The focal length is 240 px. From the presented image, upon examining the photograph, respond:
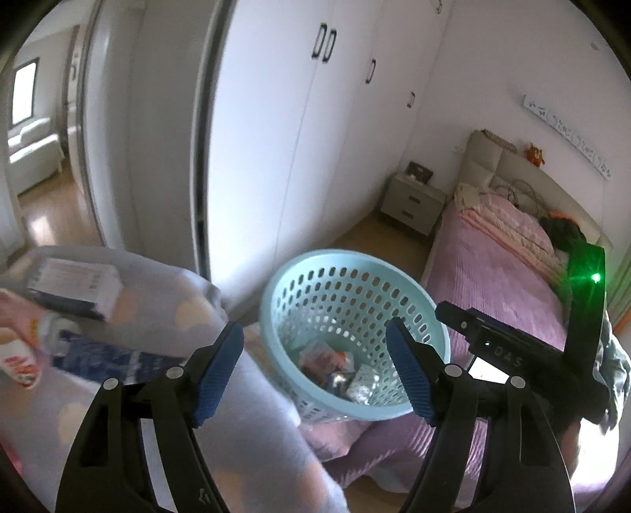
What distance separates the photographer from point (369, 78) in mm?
806

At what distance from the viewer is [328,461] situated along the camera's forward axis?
0.37 metres

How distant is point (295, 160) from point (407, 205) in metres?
1.41

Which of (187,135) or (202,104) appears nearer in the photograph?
(202,104)

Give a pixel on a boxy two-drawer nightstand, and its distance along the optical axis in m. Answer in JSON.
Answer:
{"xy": [414, 201], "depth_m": 1.838}

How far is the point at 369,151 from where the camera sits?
4.217 feet

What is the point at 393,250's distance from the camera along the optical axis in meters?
1.75

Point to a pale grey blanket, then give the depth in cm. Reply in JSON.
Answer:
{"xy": [166, 292], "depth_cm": 22.7}

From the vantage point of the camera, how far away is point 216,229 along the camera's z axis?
59.4cm

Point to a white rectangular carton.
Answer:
(75, 282)

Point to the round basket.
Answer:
(430, 317)

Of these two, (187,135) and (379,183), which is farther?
(379,183)

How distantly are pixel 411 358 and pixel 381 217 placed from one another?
7.039 ft

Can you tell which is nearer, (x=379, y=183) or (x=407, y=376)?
(x=407, y=376)

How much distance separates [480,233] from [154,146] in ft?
5.17

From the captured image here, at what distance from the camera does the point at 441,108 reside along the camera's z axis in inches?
62.27

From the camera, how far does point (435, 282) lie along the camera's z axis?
806 mm

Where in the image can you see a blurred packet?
(20, 355)

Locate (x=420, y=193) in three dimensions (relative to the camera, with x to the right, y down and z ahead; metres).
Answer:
(0.842, -0.547, 1.780)

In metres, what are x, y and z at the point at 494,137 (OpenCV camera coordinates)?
(1.435, -0.998, 1.362)

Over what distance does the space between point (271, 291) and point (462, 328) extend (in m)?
0.21

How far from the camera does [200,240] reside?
1.988 feet

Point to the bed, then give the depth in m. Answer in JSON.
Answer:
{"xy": [501, 276], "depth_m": 0.860}
